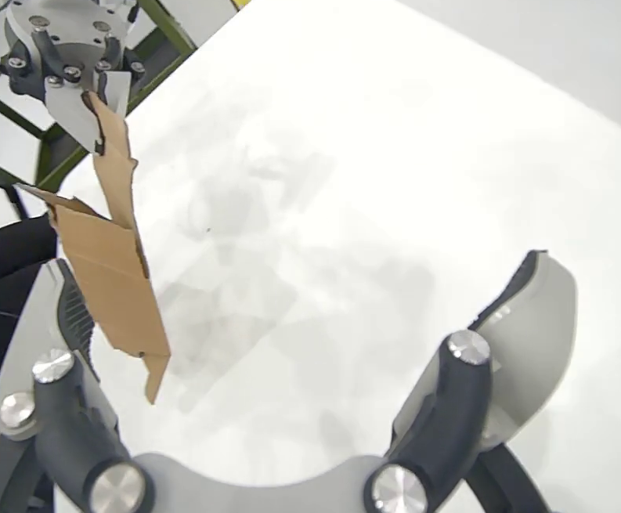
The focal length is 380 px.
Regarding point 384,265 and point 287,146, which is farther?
point 287,146

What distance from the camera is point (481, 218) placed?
27.9 cm

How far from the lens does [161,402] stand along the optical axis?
358mm

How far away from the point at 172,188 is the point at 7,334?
476 millimetres

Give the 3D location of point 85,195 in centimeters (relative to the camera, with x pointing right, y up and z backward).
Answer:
(-37.2, 10.3, -58.2)

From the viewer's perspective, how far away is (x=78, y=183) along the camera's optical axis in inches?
24.02

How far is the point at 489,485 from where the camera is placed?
0.08m

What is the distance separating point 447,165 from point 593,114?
10.5cm

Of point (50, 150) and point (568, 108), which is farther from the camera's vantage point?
point (50, 150)

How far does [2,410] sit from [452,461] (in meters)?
0.09

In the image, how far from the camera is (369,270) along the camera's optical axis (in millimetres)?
307

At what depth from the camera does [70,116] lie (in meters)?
0.21

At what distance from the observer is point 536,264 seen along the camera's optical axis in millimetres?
91

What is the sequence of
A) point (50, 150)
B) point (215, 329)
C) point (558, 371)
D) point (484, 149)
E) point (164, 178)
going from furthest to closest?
point (50, 150) > point (164, 178) > point (215, 329) > point (484, 149) > point (558, 371)

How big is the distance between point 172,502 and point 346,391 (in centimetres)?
23.4

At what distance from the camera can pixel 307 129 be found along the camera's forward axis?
0.40m

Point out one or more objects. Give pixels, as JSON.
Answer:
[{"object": "carton", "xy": [120, 261]}]

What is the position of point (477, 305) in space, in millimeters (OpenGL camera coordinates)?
(112, -31, -260)
